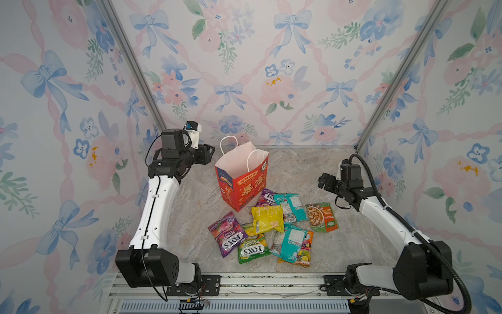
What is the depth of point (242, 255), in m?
0.813
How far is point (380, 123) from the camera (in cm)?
107.3
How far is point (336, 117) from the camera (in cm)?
111.3
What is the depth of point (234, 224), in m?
0.874
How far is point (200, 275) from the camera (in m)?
0.706
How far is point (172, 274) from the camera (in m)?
0.440
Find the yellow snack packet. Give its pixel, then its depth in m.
(265, 218), 0.872 m
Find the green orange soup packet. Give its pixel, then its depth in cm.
(320, 217), 93.3 cm
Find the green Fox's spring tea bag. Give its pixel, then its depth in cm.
(252, 247), 82.4 cm
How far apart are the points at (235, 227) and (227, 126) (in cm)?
58.9
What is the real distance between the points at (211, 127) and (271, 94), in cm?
39.3
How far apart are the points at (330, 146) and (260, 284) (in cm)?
90.3
